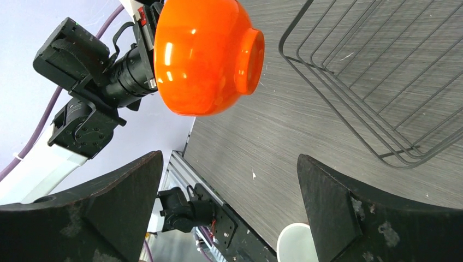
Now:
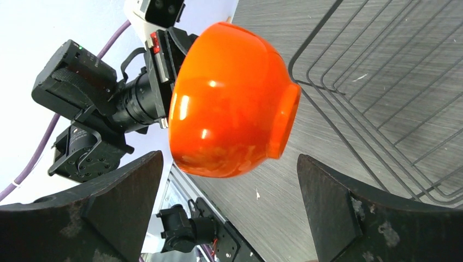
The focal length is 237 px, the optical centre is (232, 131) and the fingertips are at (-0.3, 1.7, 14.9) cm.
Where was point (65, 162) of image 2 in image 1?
[62, 132]
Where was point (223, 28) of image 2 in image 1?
out of view
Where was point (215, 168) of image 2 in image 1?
[197, 103]
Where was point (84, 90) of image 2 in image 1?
[80, 58]
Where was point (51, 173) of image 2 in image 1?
[50, 144]
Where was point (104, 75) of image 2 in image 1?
[97, 49]
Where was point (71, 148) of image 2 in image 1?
[68, 119]
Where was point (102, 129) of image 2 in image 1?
[97, 102]
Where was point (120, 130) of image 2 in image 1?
[113, 104]
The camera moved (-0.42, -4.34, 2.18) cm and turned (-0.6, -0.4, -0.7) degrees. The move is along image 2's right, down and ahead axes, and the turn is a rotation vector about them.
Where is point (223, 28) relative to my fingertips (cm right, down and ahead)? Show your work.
Same point in image 1: out of view, so can't triangulate
Depth by eye ≈ 13.6 cm
Right of the camera = (x - centre x) * depth / focal length = (223 - 232) * 13.6 / 237 = -0.5 cm
Down from the camera = (y - centre y) * depth / focal length = (28 - 131) * 13.6 / 237 = -5.9 cm
Offset = (right, down, depth) - fingertips = (-0.5, -5.9, 13.6) - (-0.3, 1.7, 14.9) = (-0.2, -7.6, -1.3) cm
Between the fingers? no
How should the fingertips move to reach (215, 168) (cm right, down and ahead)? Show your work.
Same point in image 1: (197, 103)
Lens distortion: small
Corrected for the turn = (197, 103) rotated by (0.6, 0.4, 0.7) degrees = (199, 100)
Parallax in y = 100 - 168 = -68 px
Pixels from centre = 100 - 131 = -31 px
Depth = (focal length * move down - pixels from centre * move ahead) / parallax = (237 * (-4.34) - (-31) * 2.18) / (-68) = (-1028.58 - (-67.58)) / (-68) = -961 / (-68) = 14.1 cm
Right of the camera = (x - centre x) * depth / focal length = (215 - 232) * 14.1 / 237 = -1.0 cm
Down from the camera = (y - centre y) * depth / focal length = (168 - 131) * 14.1 / 237 = 2.2 cm
Offset = (right, down, depth) - fingertips = (-1.0, 2.2, 14.1) - (-0.3, 1.7, 14.9) = (-0.7, 0.5, -0.8) cm
Between the fingers? yes
